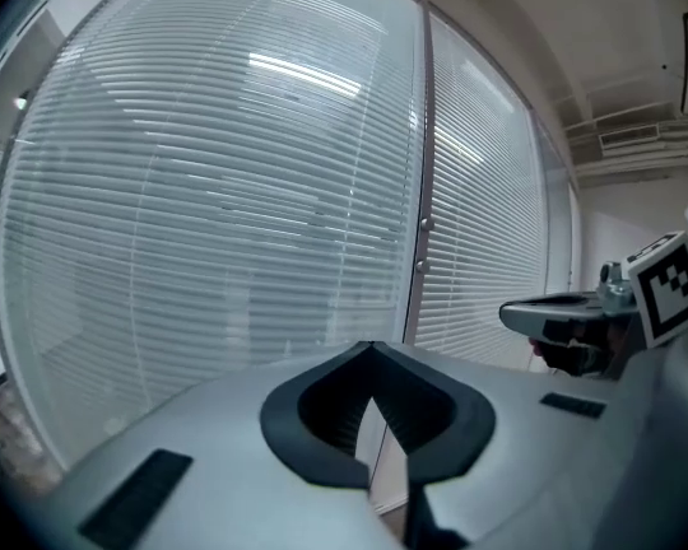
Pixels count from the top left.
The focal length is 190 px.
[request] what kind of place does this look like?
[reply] it looks like an indoor room with glass panels and white walls, maybe an office.
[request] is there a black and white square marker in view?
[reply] yes, there's one on the right side.
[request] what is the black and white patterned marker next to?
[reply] another grey gripper-like device
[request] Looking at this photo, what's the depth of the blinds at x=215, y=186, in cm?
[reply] 25.6
